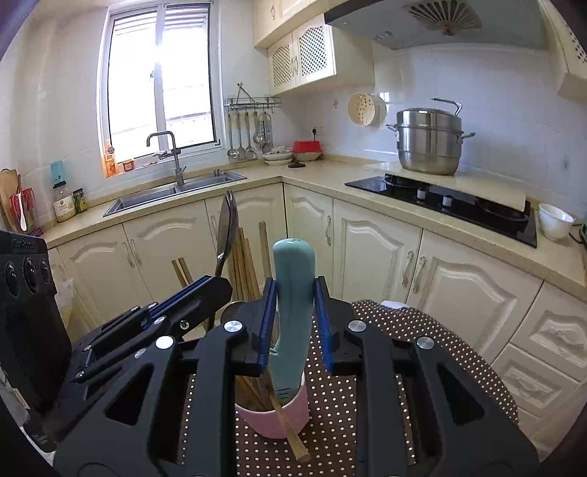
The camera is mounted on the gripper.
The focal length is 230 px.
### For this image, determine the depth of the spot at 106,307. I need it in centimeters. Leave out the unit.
84.1

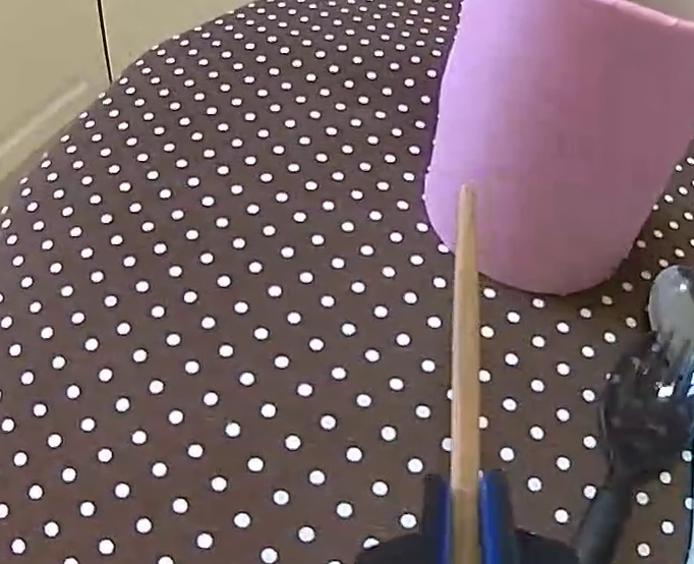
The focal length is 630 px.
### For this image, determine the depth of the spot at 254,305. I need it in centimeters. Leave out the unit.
19.8

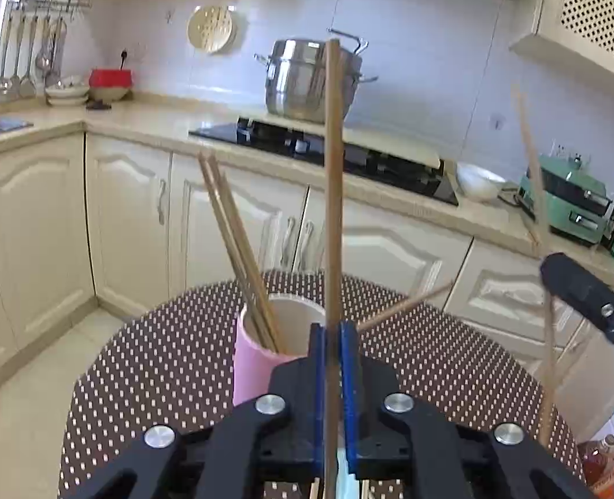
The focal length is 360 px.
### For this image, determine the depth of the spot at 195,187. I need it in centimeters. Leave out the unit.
92.4

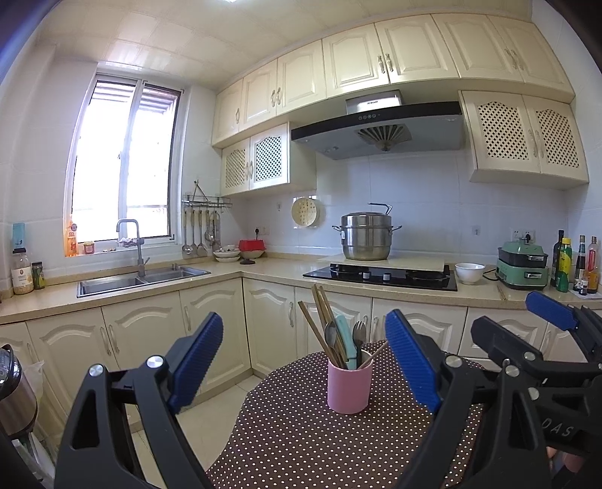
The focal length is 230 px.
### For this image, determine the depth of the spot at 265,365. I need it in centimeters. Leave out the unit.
137.0

